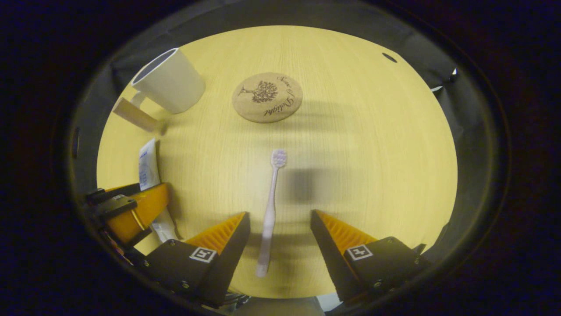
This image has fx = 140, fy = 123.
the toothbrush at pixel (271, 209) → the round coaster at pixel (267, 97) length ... 0.192 m.
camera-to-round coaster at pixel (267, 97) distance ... 0.206 m.
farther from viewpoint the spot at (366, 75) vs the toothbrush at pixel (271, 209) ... The spot at (366, 75).
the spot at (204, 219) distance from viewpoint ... 0.171 m.
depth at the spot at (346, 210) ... 0.176 m.
